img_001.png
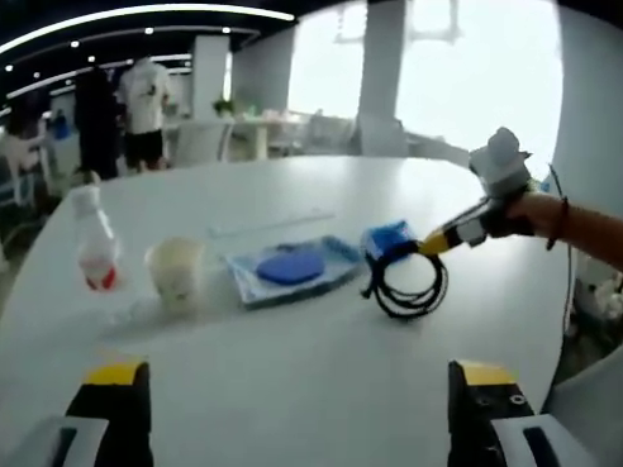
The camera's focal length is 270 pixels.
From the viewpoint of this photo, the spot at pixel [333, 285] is 39.2 centimetres away.
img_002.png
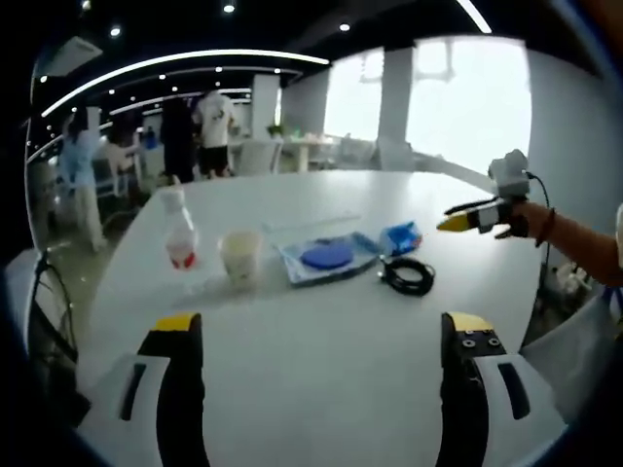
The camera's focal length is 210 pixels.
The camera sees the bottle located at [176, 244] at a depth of 23.8 centimetres.
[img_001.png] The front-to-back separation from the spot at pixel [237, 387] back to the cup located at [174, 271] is 3.6 centimetres.
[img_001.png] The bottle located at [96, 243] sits 21.3 centimetres from the camera.
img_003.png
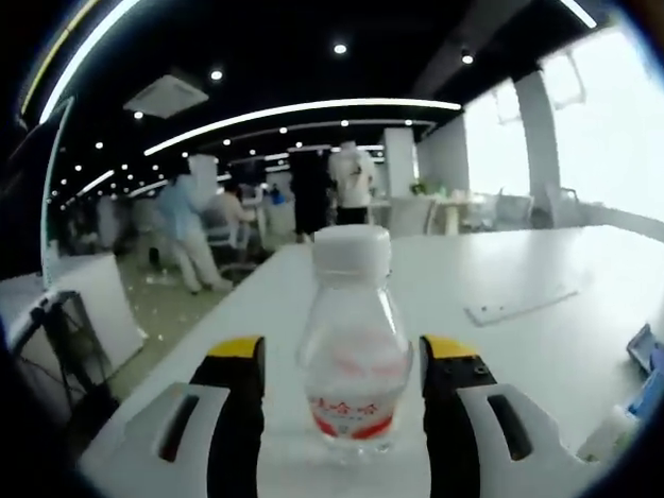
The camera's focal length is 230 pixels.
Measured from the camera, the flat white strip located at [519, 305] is 27.6 centimetres away.
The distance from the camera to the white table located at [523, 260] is 46.5 centimetres.
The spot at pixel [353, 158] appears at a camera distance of 229.6 centimetres.
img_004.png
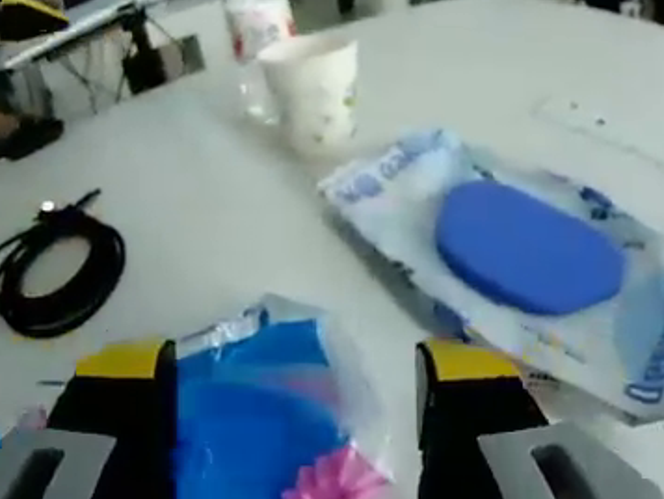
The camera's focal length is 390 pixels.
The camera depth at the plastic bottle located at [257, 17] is 27.1 centimetres.
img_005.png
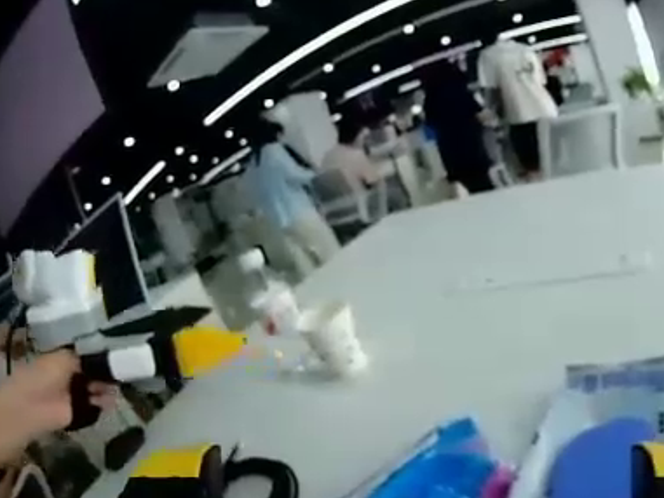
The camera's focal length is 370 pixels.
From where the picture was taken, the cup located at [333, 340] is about 41.9 centimetres away.
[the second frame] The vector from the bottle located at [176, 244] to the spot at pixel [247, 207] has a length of 40.4 centimetres.
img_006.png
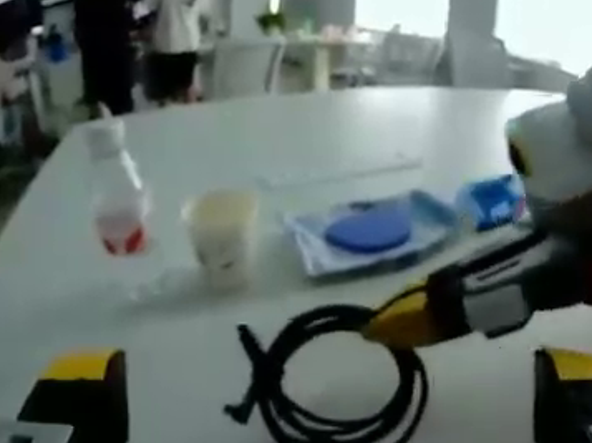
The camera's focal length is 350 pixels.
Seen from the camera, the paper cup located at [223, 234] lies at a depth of 29.8 centimetres.
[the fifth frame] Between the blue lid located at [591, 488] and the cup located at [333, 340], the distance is 31.4 centimetres.
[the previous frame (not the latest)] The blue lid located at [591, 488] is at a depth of 14.6 centimetres.
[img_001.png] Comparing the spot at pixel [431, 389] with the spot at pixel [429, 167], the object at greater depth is the spot at pixel [429, 167].
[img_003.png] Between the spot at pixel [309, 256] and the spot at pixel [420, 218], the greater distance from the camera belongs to the spot at pixel [420, 218].
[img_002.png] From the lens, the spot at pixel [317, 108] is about 433.1 centimetres away.
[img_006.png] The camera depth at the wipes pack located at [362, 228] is 40.8 centimetres.
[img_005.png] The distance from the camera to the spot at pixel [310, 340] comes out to 42.6 centimetres.
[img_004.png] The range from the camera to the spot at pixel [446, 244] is 18.0 centimetres.
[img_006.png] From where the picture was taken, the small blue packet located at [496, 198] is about 45.1 centimetres away.
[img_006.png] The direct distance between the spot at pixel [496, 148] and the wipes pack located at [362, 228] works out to 49.0 centimetres.
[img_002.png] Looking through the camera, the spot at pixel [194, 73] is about 323.6 centimetres away.
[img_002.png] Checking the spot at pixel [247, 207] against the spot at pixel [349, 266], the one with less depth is the spot at pixel [349, 266].
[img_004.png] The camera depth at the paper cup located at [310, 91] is 23.6 centimetres.
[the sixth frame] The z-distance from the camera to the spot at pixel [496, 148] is 68.3 centimetres.
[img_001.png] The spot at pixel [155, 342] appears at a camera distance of 25.3 centimetres.
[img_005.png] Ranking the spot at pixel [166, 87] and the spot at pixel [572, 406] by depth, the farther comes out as the spot at pixel [166, 87].
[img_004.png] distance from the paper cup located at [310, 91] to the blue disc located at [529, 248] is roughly 16.2 centimetres
